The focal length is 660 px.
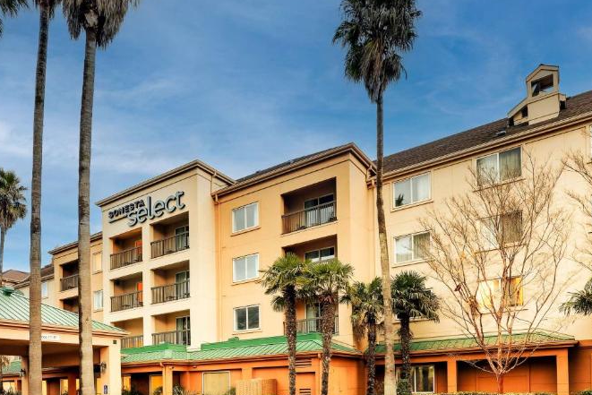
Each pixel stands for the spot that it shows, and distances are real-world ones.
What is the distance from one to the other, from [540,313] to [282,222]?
1399 centimetres

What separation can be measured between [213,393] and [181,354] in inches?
116

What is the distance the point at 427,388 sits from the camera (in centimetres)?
3334

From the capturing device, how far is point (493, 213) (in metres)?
30.4

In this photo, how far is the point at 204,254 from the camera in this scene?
1563 inches

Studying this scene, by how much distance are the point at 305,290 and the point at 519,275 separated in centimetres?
942

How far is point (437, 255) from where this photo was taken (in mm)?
32284

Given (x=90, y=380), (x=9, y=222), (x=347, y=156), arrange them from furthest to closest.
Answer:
(x=9, y=222), (x=347, y=156), (x=90, y=380)

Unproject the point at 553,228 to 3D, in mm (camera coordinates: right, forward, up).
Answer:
(11038, 29700, -1351)

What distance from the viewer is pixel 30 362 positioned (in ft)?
68.9

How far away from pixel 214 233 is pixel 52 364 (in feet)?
41.0

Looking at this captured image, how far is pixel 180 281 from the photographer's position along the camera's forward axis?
42.1m

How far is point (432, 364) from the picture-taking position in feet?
109

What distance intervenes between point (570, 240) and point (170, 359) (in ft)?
66.4

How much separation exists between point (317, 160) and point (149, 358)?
14.1 meters

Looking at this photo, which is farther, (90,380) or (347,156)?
(347,156)

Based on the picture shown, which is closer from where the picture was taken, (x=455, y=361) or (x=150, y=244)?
(x=455, y=361)

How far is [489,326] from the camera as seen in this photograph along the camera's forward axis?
1241 inches

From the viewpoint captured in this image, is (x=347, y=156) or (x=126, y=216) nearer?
(x=347, y=156)

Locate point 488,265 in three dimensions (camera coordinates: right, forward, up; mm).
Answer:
(8834, 31583, -3148)

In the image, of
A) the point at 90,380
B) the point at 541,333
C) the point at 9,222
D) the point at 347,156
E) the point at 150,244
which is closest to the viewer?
the point at 90,380

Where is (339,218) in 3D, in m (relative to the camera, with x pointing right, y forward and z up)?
(2.25, 34.82, -1.12)

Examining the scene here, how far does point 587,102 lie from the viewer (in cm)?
3229
